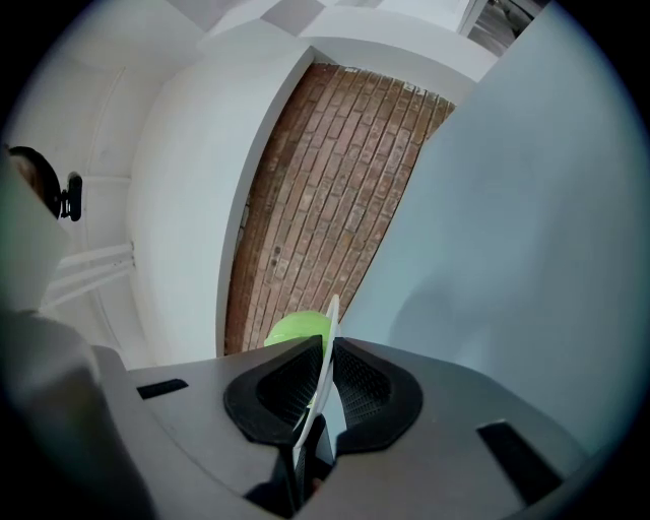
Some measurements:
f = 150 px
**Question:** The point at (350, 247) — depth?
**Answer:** about 658 millimetres

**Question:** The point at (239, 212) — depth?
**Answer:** about 637 millimetres

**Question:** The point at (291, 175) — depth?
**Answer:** about 634 millimetres

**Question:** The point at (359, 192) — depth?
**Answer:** about 601 millimetres

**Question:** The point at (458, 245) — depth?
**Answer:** about 175 millimetres

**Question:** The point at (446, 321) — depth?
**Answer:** about 148 millimetres

